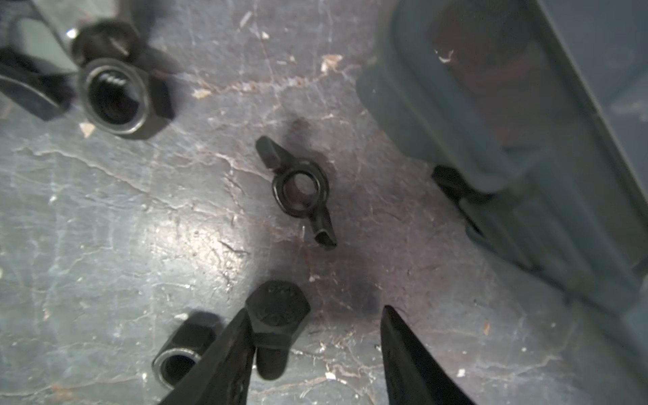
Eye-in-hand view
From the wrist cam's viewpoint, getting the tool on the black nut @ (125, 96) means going up.
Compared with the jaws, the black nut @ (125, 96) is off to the left.
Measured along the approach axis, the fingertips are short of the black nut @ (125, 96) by 1.6 cm.
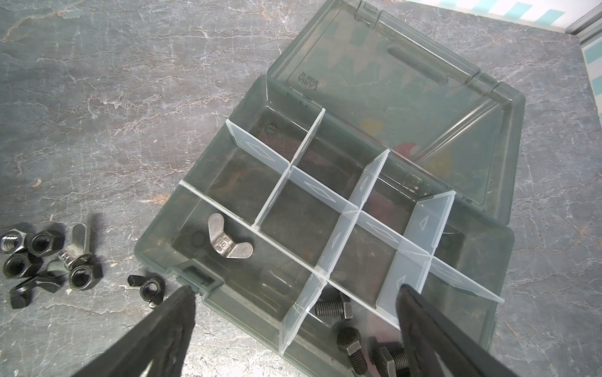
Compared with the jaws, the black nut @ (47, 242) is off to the left.
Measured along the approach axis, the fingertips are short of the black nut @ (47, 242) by 9.7 cm.
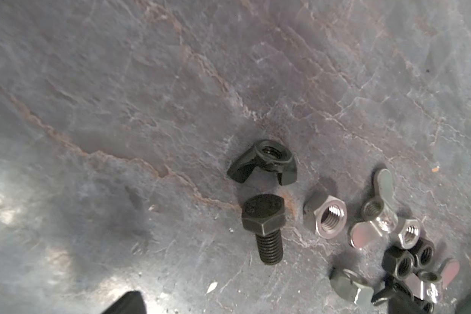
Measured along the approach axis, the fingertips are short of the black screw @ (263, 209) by 4.1 cm.
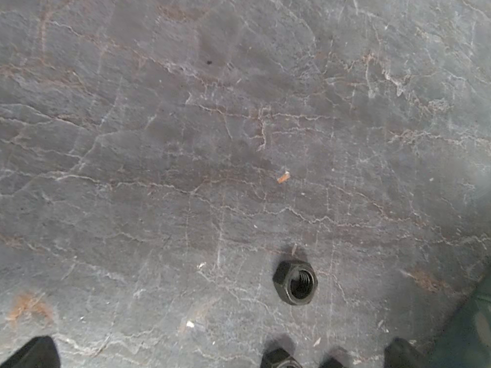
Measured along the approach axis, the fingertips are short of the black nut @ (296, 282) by 7.8 cm.
